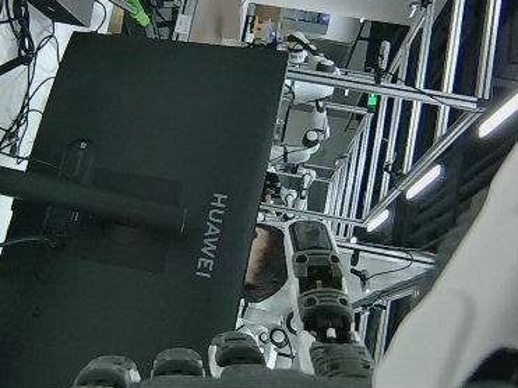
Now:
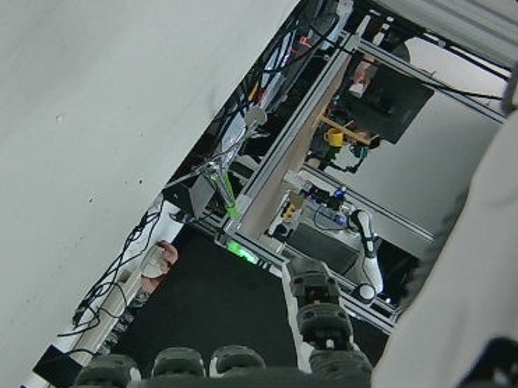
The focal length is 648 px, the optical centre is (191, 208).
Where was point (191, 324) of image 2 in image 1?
[89, 106]
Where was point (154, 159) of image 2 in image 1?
out of view
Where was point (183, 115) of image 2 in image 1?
out of view
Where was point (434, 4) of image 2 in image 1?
out of view
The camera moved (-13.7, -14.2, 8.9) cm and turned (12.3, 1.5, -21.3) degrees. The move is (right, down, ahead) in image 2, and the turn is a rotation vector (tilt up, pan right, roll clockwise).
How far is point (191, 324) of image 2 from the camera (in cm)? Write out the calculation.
Same point in image 1: (89, 106)
Lens distortion: small
Corrected for the turn = (89, 106) rotated by (-12.3, -1.5, 21.3) degrees = (92, 210)
Shift in y = 210 - 324 = -114 px
Pixels from centre = 210 - 208 = 2 px
Depth = (focal length * move down - pixels from centre * move ahead) / shift = (648 * (-14.2) - 2 * 8.9) / (-114) = (-9201.6 - 17.8) / (-114) = -9219.4 / (-114) = 80.9 cm
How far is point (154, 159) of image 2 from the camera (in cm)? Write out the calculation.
Same point in image 1: out of view, so can't triangulate
Estimated depth ≈ 58.1 cm
